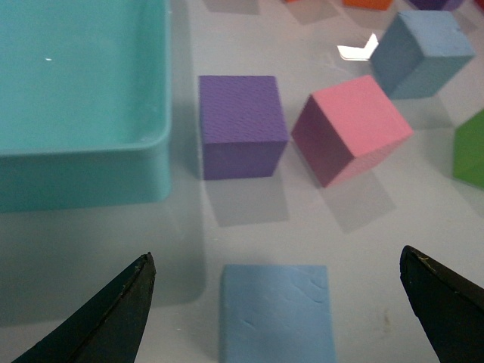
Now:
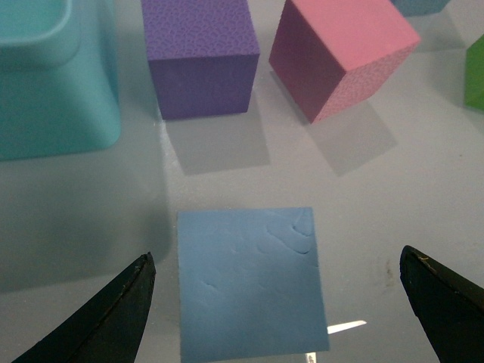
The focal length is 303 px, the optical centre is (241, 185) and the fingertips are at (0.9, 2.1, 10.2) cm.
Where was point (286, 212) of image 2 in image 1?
[306, 268]
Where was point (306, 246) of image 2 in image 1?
[321, 297]
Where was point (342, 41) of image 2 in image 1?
[352, 133]
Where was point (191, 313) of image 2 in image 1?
[234, 344]
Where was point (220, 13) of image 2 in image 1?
[260, 107]
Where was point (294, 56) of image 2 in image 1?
[313, 136]
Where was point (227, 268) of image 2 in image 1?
[261, 311]
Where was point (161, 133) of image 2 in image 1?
[201, 190]
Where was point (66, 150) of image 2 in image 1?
[130, 202]
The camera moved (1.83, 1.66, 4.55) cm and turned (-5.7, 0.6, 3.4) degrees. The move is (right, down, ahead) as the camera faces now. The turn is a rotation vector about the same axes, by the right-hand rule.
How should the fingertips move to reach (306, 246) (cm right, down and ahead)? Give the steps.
In image 1: (321, 297)
Lens distortion: small
With the camera's turn undone = (321, 297) rotated by (5.7, -0.6, -3.4) degrees = (321, 259)
Shift in x = 321 − 306 = 15 px
Pixels from centre = 321 − 241 = 80 px
Depth = (focal length × move right − pixels from centre × move ahead) ÷ shift = (303 × 1.83 − 80 × 4.55) ÷ 15 = (554.49 − 364) ÷ 15 = 190.49 ÷ 15 = 12.7 cm
Right of the camera = (x − centre x) × depth ÷ focal length = (306 − 241) × 12.7 ÷ 303 = 2.7 cm
Down from the camera = (y − centre y) × depth ÷ focal length = (246 − 185) × 12.7 ÷ 303 = 2.6 cm
Offset = (right, down, depth) − fingertips = (2.7, 2.6, 12.7) − (0.9, 2.1, 10.2) = (1.8, 0.5, 2.5) cm
Would the fingertips close on that exact spot? no
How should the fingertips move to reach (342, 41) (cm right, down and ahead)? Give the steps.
In image 1: (352, 133)
Lens distortion: small
With the camera's turn undone = (352, 133) rotated by (5.7, -0.6, -3.4) degrees = (347, 95)
Shift in y = 95 − 41 = 54 px
Pixels from centre = 95 − 185 = -90 px
Depth = (focal length × move down − pixels from centre × move ahead) ÷ shift = (303 × 1.66 − (-90) × 4.55) ÷ 54 = (502.98 − (-409.5)) ÷ 54 = 912.48 ÷ 54 = 16.9 cm
Right of the camera = (x − centre x) × depth ÷ focal length = (342 − 241) × 16.9 ÷ 303 = 5.6 cm
Down from the camera = (y − centre y) × depth ÷ focal length = (41 − 185) × 16.9 ÷ 303 = -8.0 cm
Offset = (right, down, depth) − fingertips = (5.6, -8.0, 16.9) − (0.9, 2.1, 10.2) = (4.7, -10.1, 6.7) cm
Would the fingertips close on that exact spot? no
